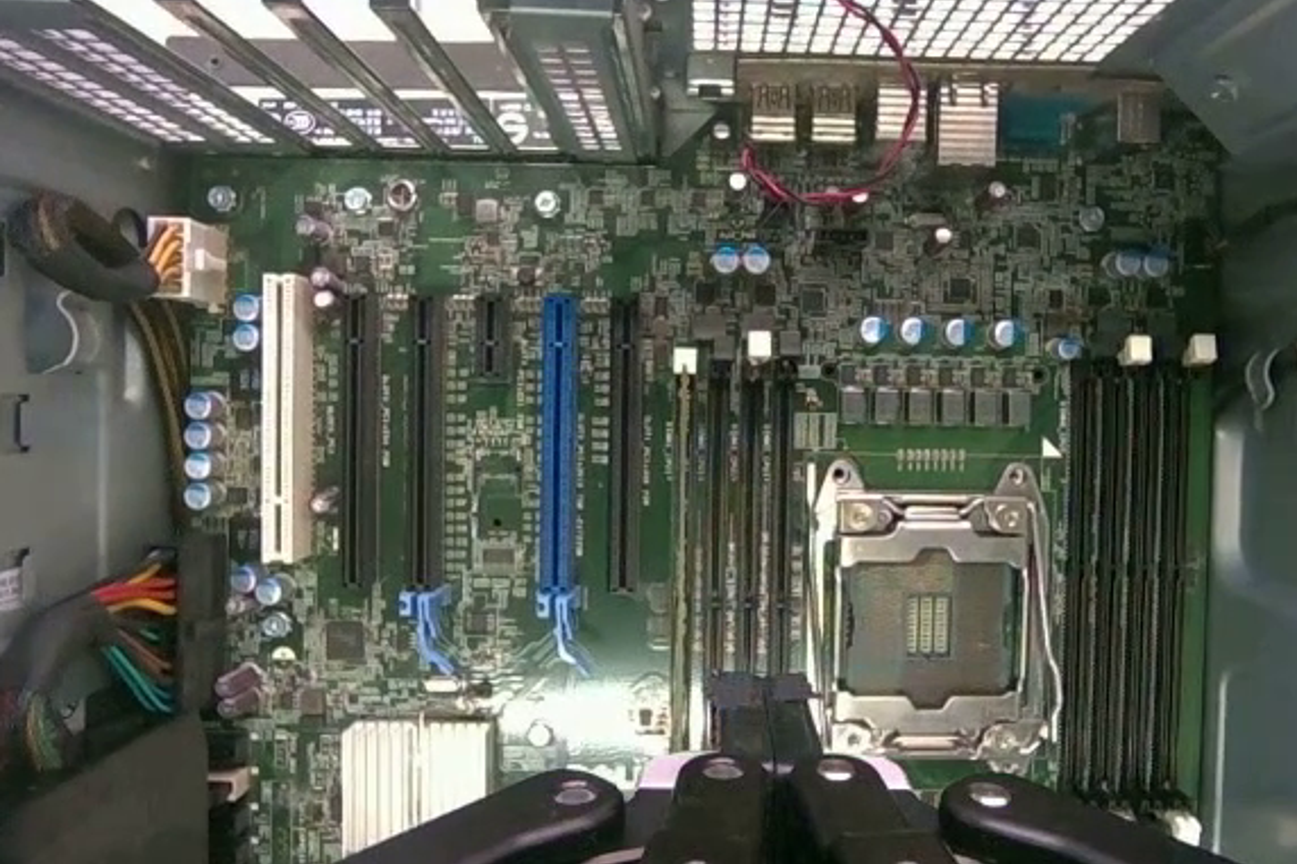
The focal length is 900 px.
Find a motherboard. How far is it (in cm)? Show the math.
Position in the image: (572, 445)
Opposite edges: (208, 526), (1207, 484)
Apparent size = sqrt((1207 - 208)**2 + (526 - 484)**2) = 1000 px
Physical size ~ 31.8 cm
Depth = focal length * physical size / apparent size = 900 * 31.8 / 1000 = 28.6 cm
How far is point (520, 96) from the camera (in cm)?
21.9
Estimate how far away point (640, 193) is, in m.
0.280
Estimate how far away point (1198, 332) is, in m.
0.285
